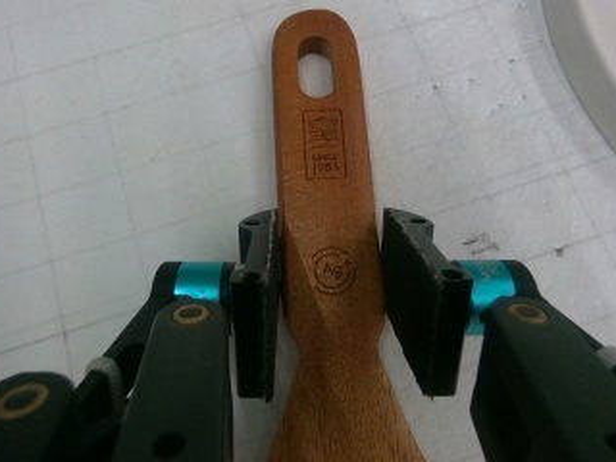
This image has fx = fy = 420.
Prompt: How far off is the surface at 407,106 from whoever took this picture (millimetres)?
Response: 122

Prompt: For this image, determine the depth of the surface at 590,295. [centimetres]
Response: 11.0

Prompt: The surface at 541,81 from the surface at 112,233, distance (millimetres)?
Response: 130

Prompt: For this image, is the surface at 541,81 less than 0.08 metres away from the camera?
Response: No.

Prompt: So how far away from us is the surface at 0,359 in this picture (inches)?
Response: 4.0

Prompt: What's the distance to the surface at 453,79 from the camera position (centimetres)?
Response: 12.5

